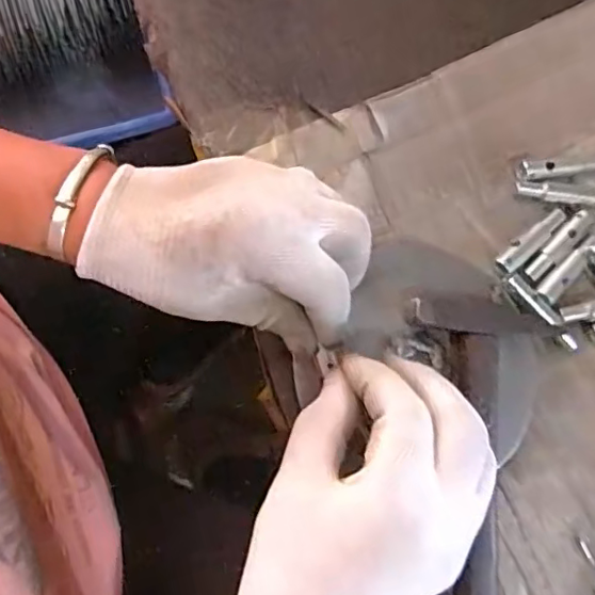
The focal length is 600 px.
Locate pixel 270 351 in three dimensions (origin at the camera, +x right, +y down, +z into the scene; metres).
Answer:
(-0.018, 0.027, 0.327)

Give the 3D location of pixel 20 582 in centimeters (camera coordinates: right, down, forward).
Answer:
(-12.2, 12.2, 25.9)

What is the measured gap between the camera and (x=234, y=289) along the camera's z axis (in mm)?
275

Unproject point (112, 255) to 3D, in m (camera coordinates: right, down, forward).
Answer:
(-0.086, -0.020, 0.264)

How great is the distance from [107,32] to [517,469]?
52.9 centimetres

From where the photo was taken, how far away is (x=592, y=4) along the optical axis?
0.376 m

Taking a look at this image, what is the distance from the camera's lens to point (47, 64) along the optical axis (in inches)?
23.63

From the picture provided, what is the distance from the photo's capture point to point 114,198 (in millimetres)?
266

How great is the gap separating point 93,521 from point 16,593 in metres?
0.090

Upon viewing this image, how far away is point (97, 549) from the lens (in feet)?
1.124

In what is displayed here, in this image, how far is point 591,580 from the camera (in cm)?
34.4

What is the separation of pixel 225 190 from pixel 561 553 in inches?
10.04

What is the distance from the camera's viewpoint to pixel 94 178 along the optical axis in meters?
0.271

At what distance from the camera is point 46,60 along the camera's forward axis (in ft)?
1.948

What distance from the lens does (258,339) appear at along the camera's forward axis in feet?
1.072
